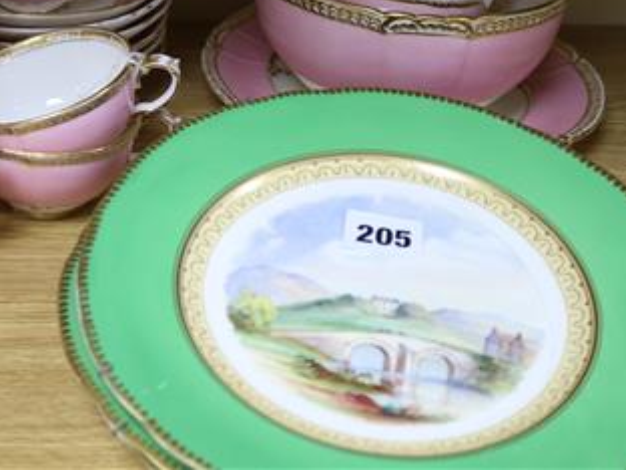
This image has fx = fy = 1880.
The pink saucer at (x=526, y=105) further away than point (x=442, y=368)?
Yes.
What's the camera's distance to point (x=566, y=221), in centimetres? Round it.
About 82 centimetres.
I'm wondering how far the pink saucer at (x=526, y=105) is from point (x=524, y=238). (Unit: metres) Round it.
About 0.15 metres.
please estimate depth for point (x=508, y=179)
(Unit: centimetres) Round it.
About 84 centimetres.
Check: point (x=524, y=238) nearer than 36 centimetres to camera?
No.
